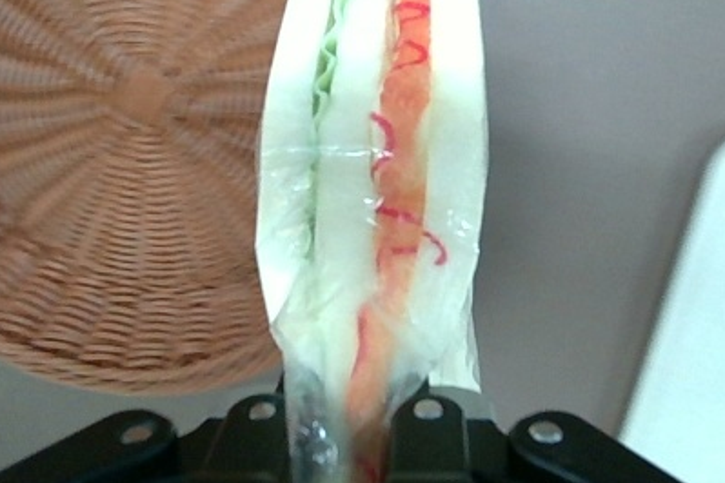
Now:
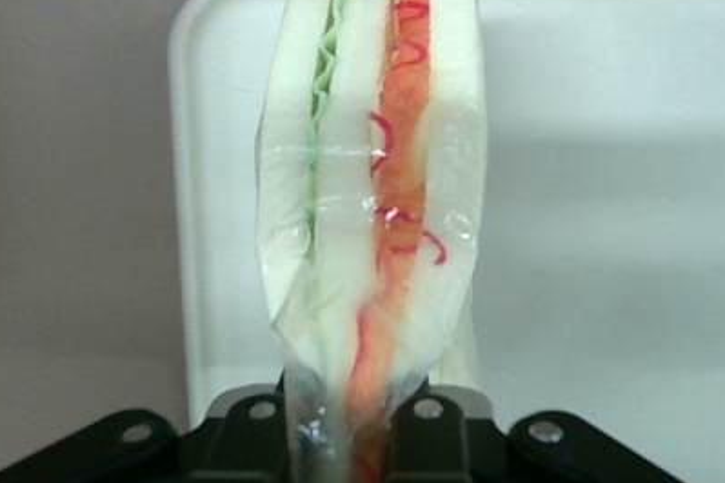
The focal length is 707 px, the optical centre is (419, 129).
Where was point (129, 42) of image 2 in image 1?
[662, 144]
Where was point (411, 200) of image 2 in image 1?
moved
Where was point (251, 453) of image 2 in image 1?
on the gripper
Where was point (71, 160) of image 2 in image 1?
[584, 221]
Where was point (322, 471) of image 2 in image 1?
moved
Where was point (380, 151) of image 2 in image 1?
moved
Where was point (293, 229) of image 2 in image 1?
moved
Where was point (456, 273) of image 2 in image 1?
moved
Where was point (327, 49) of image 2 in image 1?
moved
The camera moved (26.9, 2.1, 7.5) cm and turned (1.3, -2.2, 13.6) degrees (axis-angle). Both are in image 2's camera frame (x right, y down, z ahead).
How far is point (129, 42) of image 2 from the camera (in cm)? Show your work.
Match in image 1: (662, 144)
Lens distortion: small
Without the rotation = (662, 144) rotated by (-1.3, 2.2, -13.6) degrees = (691, 99)
Disparity in x = 691 - 129 = 562 px
Pixels from centre = 691 - 419 = 272 px
Depth = (focal length × move right - pixels from centre × move ahead) / disparity = (707 × 26.9 - 272 × 7.5) / 562 = (19018.3 - 2040) / 562 = 16978.3 / 562 = 30.2 cm
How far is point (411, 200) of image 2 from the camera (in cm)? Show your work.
Match in image 1: it moved, so can't triangulate
Depth by eye ≈ 13.7 cm
